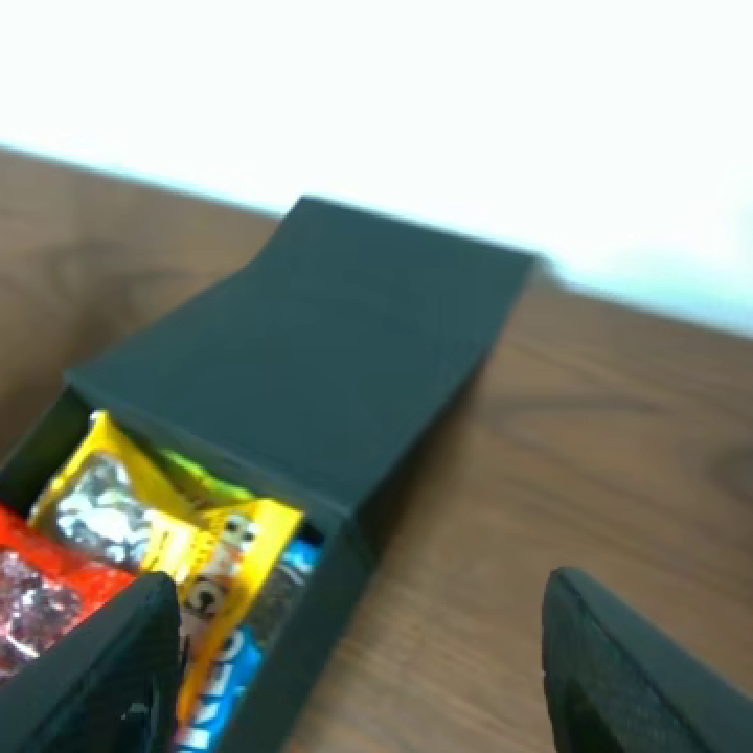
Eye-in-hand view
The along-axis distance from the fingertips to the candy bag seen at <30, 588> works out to 0.193 meters.
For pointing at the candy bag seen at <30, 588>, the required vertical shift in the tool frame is down.
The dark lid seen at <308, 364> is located 0.328 meters from the end effector's fingertips.
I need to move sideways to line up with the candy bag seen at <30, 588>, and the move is 0.164 meters left.
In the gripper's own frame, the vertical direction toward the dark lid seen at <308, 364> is down.
